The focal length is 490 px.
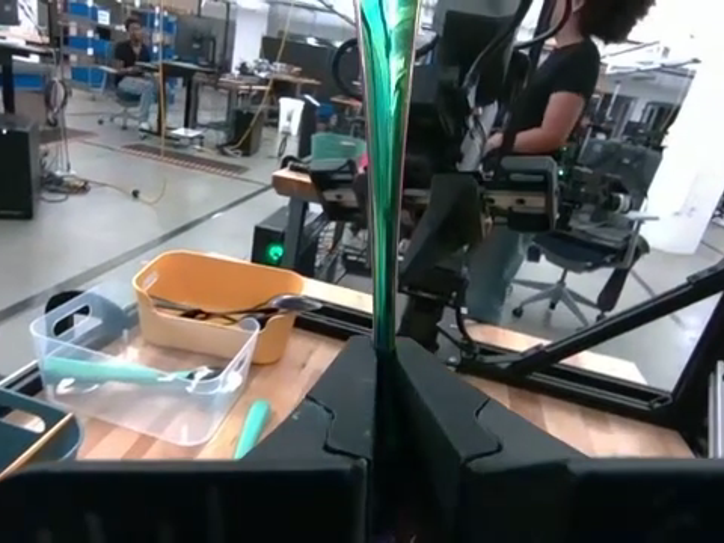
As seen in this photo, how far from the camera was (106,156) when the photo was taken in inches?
193.65

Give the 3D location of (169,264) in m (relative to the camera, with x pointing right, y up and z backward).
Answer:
(-0.267, 0.009, -0.664)

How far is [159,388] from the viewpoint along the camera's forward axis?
0.472 m

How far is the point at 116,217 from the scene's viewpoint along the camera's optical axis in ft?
11.133

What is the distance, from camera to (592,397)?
0.669 meters

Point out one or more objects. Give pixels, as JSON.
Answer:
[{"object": "teal utensil", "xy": [383, 168]}]

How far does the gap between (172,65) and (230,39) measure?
718 mm

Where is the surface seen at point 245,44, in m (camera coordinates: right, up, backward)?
(-1.313, 2.541, -5.409)

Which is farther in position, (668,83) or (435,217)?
(668,83)

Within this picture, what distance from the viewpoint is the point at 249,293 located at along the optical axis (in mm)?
684

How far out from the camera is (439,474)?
68 mm

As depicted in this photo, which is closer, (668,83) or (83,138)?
(668,83)

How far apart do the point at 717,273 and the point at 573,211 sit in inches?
46.29

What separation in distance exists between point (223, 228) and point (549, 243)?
7.375 ft

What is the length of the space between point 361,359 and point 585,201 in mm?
1743

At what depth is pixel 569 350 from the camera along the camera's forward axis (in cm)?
65.9

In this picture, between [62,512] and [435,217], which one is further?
[435,217]

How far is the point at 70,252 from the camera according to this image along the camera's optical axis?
2.774m
